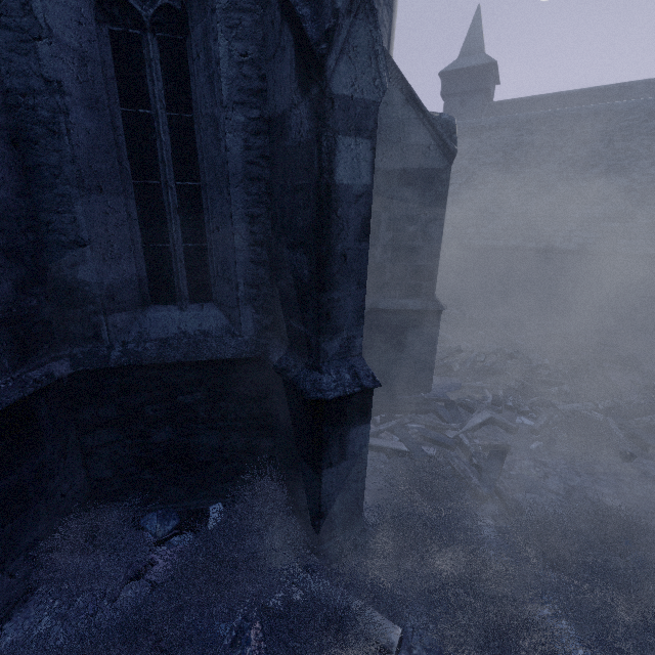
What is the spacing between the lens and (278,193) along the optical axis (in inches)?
124

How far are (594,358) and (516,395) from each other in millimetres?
2912

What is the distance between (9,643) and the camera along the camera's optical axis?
9.29ft

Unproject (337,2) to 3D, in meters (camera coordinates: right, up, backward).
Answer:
(0.06, 2.17, -2.19)

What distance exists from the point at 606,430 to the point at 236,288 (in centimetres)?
717

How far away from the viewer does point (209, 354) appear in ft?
12.0

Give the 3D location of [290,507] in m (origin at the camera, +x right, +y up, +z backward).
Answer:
(-0.45, -2.16, -3.94)

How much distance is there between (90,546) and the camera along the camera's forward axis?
3.64m

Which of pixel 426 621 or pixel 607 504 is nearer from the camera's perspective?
pixel 426 621

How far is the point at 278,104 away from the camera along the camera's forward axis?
286 cm

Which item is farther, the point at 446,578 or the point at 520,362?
the point at 520,362

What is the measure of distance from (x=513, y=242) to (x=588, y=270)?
9.18 ft

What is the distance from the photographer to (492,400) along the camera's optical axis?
6961 mm

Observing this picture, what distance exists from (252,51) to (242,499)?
4.63 metres

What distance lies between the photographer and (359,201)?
2.75 m

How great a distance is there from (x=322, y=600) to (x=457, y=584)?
1436 mm

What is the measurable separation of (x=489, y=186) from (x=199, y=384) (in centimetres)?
1616

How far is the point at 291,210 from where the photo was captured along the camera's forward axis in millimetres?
2984

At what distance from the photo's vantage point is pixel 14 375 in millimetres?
2920

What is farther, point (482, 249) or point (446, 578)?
point (482, 249)

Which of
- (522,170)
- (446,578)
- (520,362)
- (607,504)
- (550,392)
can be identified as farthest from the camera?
(522,170)

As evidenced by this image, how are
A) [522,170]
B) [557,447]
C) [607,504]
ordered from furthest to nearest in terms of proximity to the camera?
[522,170] > [557,447] > [607,504]

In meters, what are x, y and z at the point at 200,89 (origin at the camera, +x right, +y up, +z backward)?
(-1.25, 2.33, -3.21)
